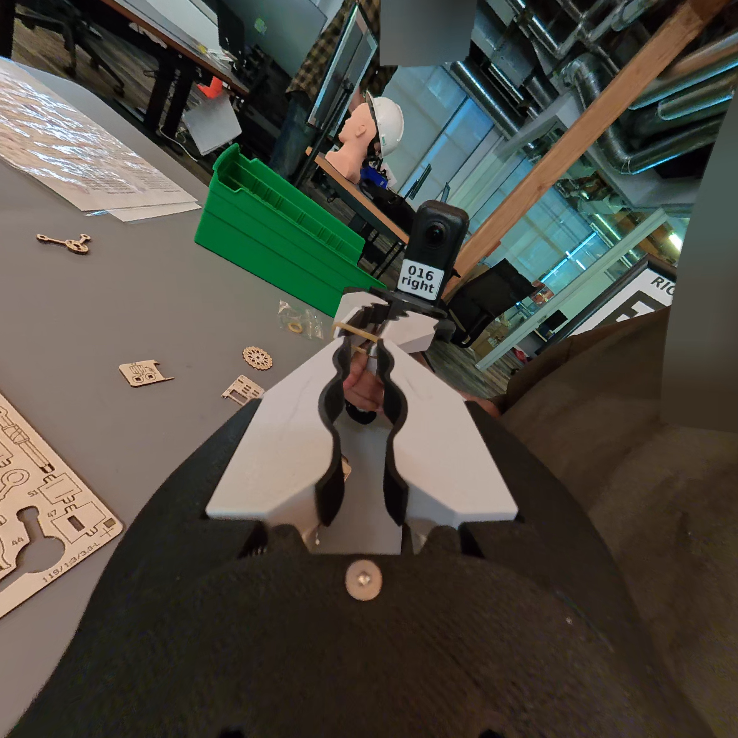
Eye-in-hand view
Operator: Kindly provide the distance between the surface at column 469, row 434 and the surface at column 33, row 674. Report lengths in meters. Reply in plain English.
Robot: ~0.20 m
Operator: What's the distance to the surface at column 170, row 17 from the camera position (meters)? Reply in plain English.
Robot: The camera is 4.79 m from the surface at column 170, row 17.
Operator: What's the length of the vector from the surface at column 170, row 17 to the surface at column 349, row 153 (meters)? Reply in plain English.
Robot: The distance is about 6.25 m.
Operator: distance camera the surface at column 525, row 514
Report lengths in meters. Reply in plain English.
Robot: Approximately 0.06 m.
